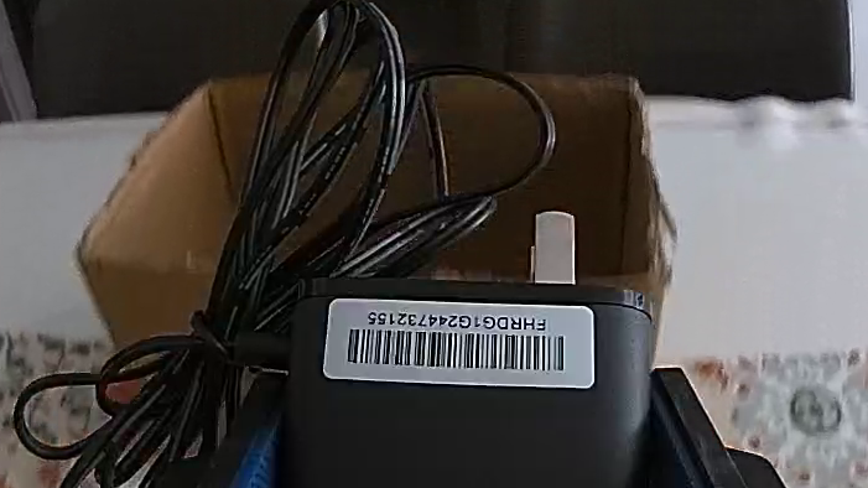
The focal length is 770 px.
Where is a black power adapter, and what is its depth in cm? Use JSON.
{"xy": [460, 425], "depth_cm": 9.9}
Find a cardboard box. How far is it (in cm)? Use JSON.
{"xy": [604, 151], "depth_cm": 38.5}
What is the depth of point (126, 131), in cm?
68.6
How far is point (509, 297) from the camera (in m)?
0.105
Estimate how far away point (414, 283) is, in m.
0.106
